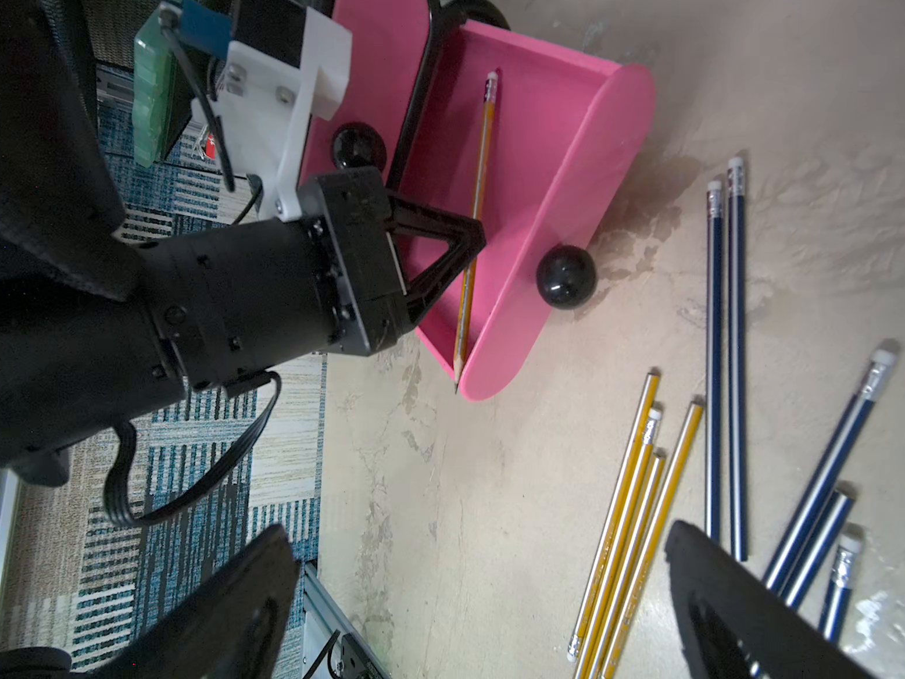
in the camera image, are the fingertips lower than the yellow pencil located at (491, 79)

yes

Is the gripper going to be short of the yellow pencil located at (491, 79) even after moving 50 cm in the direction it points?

no

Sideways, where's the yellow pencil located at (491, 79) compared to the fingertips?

right: 0.6 cm

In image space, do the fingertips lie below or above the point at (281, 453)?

below

